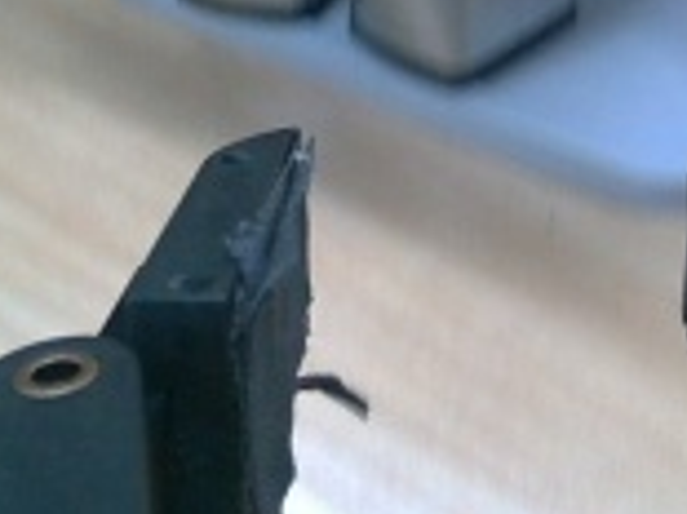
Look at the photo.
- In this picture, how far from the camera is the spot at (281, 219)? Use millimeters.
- Roughly 88 millimeters from the viewpoint.
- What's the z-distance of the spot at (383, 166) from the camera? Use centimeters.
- It's about 25.8 centimeters away.
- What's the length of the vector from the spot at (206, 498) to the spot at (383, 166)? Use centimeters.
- Roughly 18.5 centimeters in a straight line.
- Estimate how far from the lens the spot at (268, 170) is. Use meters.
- I'd estimate 0.095 meters.
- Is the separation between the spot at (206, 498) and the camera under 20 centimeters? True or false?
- true
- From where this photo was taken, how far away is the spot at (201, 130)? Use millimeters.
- Roughly 283 millimeters.
